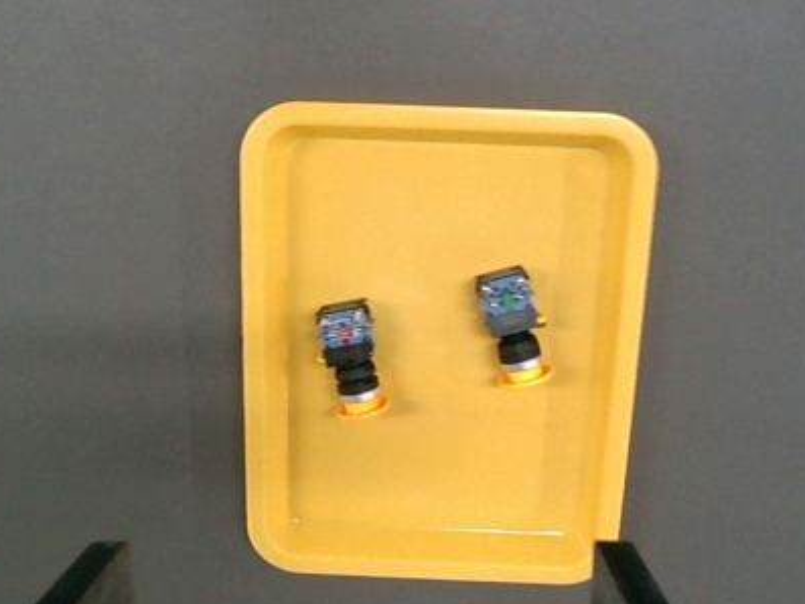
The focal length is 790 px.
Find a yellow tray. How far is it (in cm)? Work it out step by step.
Location: (382, 203)
Edges: (432, 576), (451, 108)
Apparent span = √((451 - 432)² + (576 - 108)²) = 468 px
True span ≈ 33.3 cm
Depth = focal length · true span / apparent span = 790 · 33.3 / 468 = 56.2 cm
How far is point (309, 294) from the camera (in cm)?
54.8
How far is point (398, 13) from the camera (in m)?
0.504
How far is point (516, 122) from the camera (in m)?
0.497
